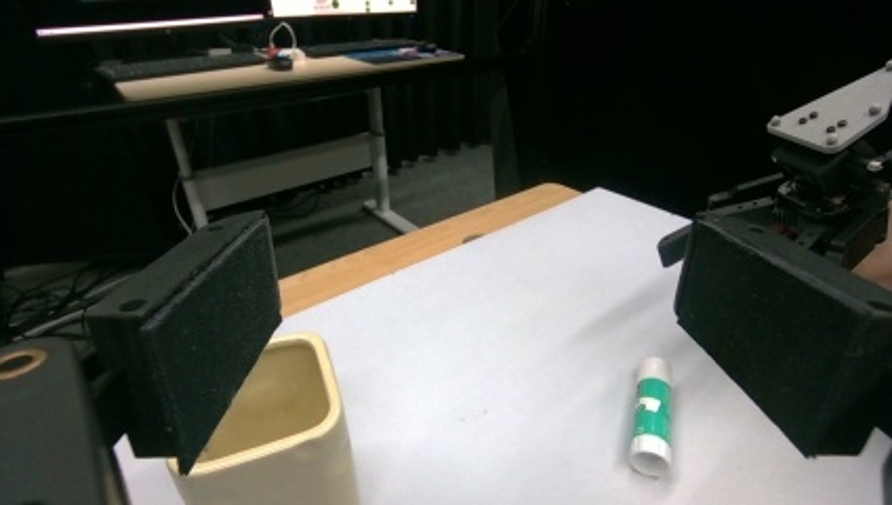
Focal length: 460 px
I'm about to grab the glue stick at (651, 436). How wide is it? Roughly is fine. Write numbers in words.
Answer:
Two centimetres.
